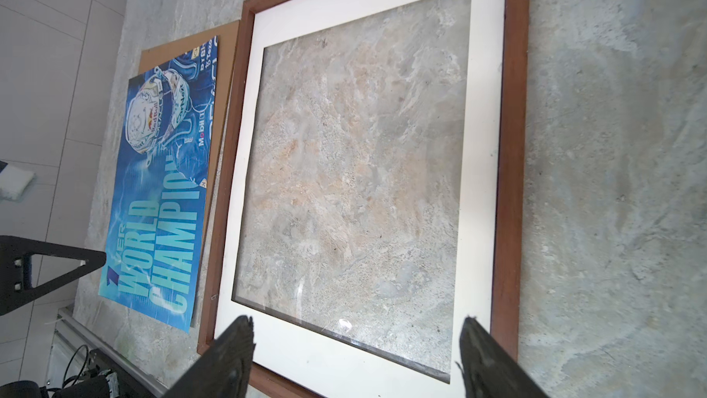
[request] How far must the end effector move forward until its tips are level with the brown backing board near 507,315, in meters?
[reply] 0.064 meters
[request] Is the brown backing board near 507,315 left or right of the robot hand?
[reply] right
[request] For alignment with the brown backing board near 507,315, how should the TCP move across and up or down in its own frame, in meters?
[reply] right by 0.109 meters; down by 0.075 meters
